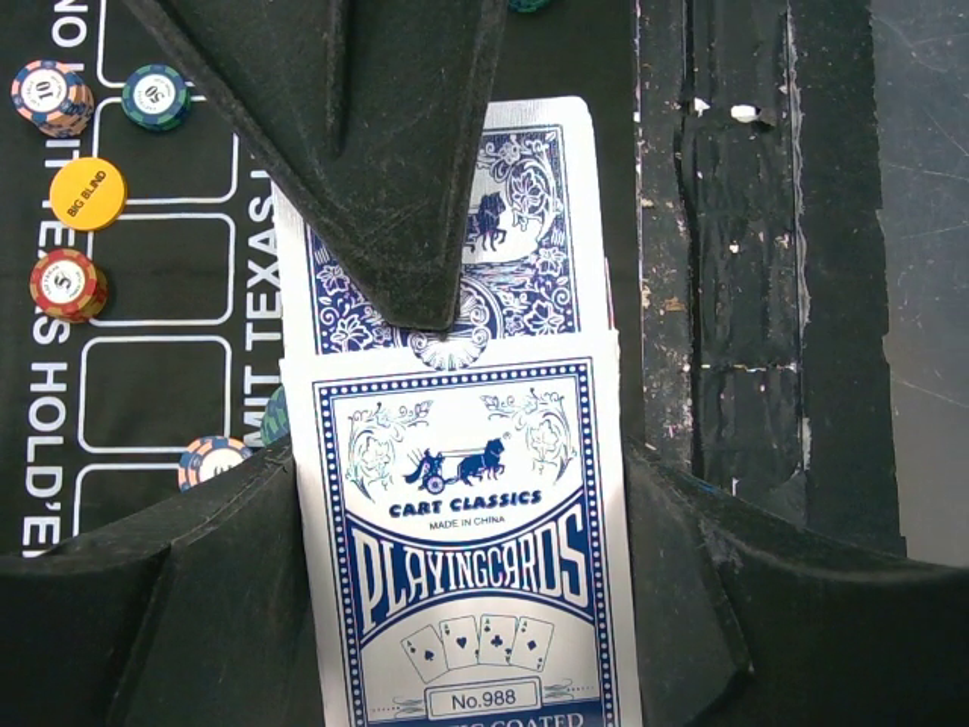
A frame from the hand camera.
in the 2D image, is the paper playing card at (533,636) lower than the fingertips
Yes.

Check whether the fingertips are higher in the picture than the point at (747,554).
Yes.

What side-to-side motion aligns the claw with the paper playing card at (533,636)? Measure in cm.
Right 1.4cm.

